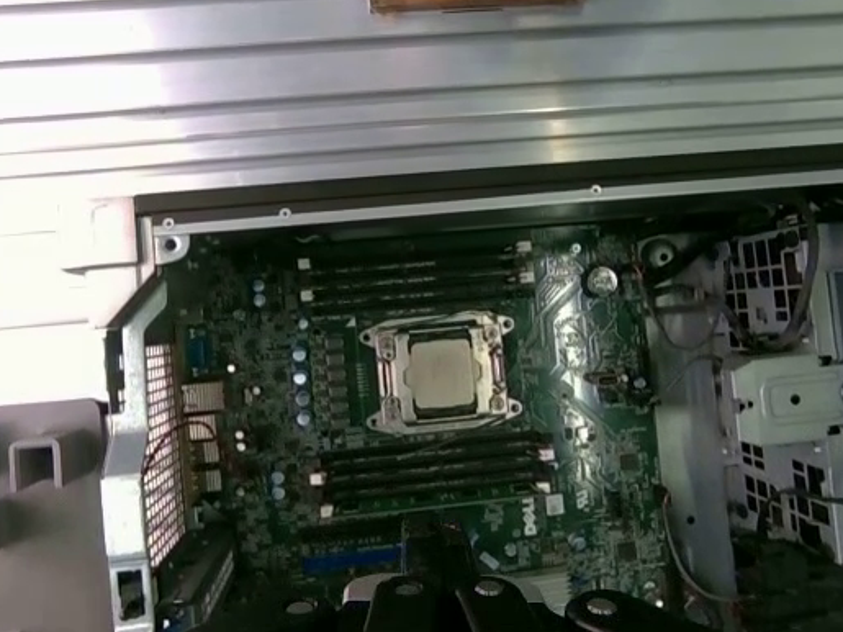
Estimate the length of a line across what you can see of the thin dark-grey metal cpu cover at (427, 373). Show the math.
Actual size ≈ 8.3 cm
Endpoints: (378, 378), (505, 367)
Size in the image = √((505 − 378)² + (378 − 367)²) = 127 px
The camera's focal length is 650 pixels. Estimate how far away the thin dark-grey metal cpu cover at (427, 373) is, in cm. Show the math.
Depth = focal length × actual size ÷ size in the image = 650 × 8.3 ÷ 127 = 42.5 cm
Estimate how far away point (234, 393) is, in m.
0.416
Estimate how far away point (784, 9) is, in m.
0.474
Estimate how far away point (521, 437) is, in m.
0.422
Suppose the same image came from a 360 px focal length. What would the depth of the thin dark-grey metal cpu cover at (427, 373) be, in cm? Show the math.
Depth = focal length × actual size ÷ size in the image = 360 × 8.3 ÷ 127 = 23.5 cm
